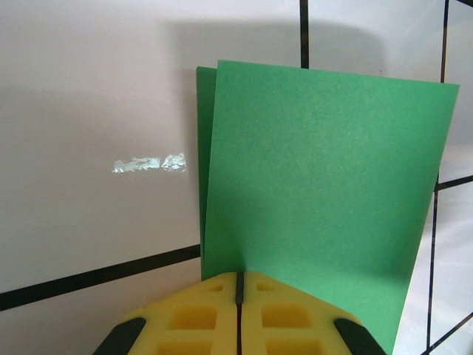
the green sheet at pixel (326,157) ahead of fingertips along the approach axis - 1.6cm.
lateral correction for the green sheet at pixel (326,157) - Right.
